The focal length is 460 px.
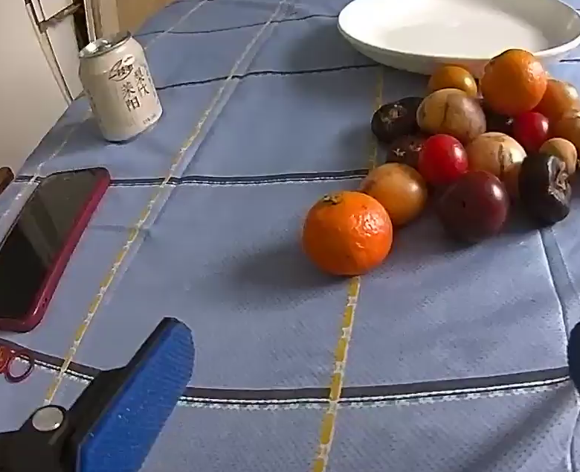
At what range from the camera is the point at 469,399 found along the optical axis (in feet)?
0.546

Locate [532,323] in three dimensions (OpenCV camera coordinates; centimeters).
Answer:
(10.9, 4.2, 18.6)

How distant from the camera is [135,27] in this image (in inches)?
57.62

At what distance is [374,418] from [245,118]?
290mm

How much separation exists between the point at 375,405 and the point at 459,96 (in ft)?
0.642

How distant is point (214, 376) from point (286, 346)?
3.8cm

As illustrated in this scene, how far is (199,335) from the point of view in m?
0.236

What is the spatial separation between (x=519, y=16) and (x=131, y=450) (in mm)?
550

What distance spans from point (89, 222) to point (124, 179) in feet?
0.169

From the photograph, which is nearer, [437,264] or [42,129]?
[437,264]

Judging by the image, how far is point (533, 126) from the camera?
266mm

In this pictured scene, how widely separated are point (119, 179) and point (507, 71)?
12.26 inches

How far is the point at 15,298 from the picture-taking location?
0.277m

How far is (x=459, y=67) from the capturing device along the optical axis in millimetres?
316

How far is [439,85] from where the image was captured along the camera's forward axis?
317mm

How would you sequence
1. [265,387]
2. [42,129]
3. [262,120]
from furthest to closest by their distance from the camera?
1. [42,129]
2. [262,120]
3. [265,387]

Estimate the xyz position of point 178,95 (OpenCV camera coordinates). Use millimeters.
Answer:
(-121, -144, 459)

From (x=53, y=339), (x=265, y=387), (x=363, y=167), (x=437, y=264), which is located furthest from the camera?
(x=363, y=167)

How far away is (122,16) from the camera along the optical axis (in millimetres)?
1447

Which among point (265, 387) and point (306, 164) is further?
point (306, 164)

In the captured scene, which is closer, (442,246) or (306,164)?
(442,246)

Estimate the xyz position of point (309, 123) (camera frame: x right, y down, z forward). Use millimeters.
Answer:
(15, -92, 366)

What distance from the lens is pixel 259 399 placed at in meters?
0.197
